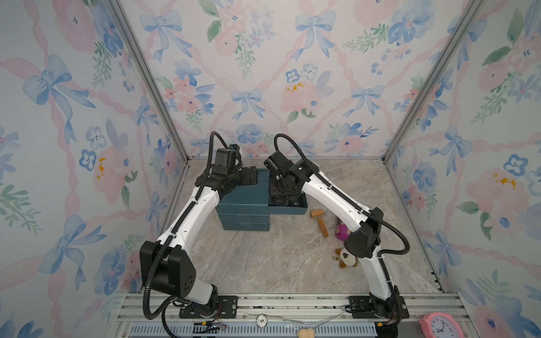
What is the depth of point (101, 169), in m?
0.648
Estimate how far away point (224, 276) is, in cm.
82.9
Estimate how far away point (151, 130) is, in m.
0.932
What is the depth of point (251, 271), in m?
0.843
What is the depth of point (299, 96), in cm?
98.9
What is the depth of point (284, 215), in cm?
99.7
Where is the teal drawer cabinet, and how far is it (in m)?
(245, 207), 0.774 m
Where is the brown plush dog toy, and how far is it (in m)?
(346, 259), 0.844 m
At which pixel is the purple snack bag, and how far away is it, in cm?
(342, 232), 88.2 cm
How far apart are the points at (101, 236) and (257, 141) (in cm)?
79.8
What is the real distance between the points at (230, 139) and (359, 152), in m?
0.760
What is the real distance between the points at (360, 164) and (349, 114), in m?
0.309
